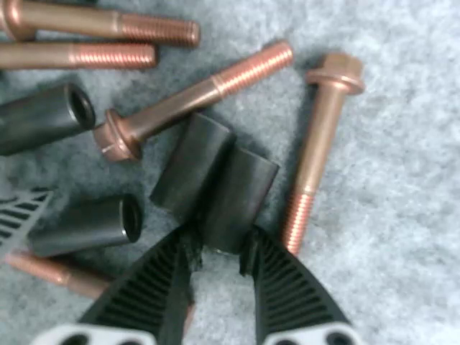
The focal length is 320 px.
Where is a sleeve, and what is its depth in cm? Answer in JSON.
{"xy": [241, 195], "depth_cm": 11.4}
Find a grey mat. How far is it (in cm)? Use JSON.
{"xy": [402, 216], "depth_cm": 12.8}
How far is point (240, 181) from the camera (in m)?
0.113
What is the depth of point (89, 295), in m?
0.125
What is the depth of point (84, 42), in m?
0.126
